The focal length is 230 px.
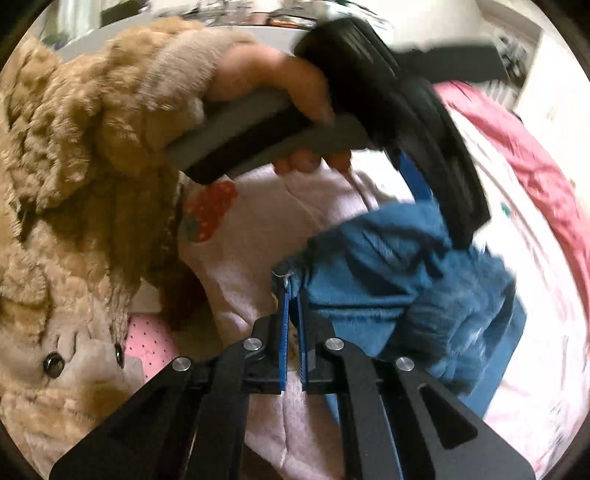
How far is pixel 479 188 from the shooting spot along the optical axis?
7.7cm

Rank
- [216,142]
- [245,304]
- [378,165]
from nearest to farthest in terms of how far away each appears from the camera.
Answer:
[216,142], [245,304], [378,165]

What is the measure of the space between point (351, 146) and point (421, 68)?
5.8 centimetres

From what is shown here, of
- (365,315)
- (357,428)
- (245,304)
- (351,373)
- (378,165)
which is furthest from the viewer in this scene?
(378,165)

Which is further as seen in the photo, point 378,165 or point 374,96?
point 378,165

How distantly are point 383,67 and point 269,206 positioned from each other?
5.79 inches

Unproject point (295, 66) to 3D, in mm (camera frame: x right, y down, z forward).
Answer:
(0, -73, 76)

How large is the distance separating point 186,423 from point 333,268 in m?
0.119

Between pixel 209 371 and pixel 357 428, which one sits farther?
pixel 209 371

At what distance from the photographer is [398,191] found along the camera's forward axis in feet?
0.687

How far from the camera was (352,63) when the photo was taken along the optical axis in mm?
64

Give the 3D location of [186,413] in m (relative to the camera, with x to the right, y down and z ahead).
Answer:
(-0.034, 0.054, 0.049)

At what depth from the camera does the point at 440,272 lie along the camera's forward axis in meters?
0.138

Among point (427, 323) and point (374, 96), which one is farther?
point (427, 323)

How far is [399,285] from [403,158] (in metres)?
0.104

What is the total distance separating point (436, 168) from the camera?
8.1cm

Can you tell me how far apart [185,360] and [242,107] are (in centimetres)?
11.3

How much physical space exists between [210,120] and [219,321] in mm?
136

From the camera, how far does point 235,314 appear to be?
0.153 meters

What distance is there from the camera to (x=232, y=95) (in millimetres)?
91

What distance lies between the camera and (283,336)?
0.089 m

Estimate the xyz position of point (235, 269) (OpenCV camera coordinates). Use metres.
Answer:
(-0.046, 0.023, 0.172)

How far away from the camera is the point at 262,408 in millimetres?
120
